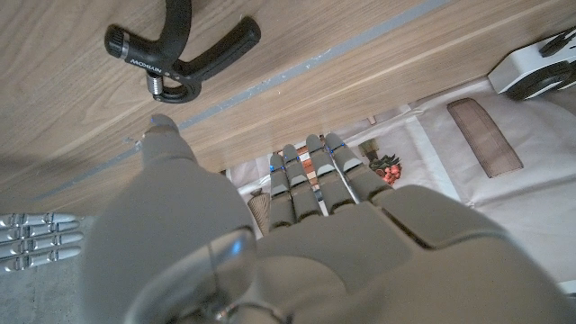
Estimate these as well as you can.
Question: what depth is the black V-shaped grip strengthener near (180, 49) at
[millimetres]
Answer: ~196 mm

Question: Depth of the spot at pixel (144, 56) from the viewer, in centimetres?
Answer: ~19 cm

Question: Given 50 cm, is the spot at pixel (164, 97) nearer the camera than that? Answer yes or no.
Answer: Yes

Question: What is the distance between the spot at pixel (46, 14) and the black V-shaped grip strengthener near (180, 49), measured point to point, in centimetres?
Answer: ~10 cm

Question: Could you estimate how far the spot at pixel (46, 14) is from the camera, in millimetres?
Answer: ~167 mm

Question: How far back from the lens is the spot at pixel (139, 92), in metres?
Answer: ~0.27 m

